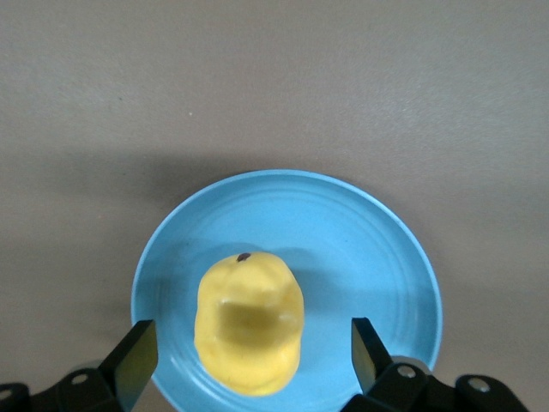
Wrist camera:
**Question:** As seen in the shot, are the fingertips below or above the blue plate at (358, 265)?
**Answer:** Below.

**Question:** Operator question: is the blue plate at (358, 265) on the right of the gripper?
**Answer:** Yes.

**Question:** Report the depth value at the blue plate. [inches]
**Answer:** 8

